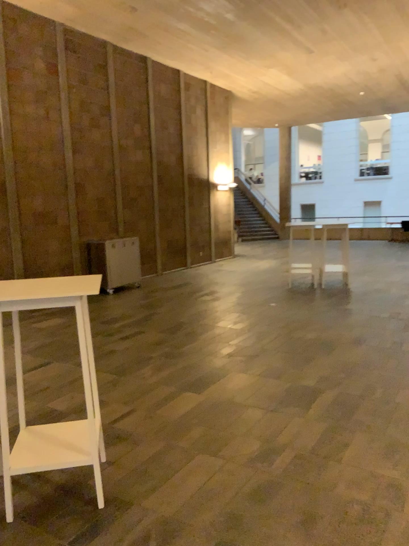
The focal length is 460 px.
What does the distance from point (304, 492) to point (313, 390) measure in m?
1.40

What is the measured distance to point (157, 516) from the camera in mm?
2336

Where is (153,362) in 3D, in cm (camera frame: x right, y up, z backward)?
(-52, -91, -457)

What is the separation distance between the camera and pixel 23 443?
252cm

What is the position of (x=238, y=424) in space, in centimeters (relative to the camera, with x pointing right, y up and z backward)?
(24, -110, -327)

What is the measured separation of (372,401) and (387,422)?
347 millimetres

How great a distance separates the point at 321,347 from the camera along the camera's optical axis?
4.86 metres

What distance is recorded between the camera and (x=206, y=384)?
13.2ft

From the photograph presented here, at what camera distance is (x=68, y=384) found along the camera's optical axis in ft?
13.4

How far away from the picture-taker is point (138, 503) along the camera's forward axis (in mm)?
2441

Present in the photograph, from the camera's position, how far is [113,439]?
10.2ft

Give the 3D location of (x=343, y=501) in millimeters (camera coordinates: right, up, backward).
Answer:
(724, -1207, -2398)

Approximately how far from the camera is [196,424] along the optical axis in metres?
3.28

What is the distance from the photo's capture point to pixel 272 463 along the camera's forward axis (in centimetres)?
277

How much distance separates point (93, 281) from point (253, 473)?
144 centimetres

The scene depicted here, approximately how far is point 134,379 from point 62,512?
5.83 ft
